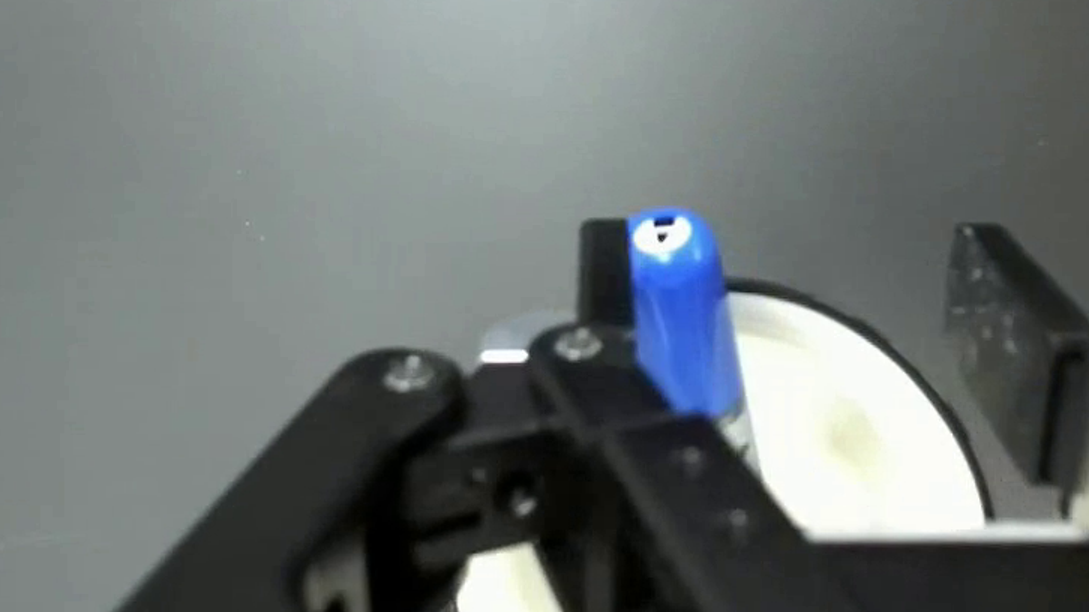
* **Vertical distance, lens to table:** 11 inches
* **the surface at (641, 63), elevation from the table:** 0 inches
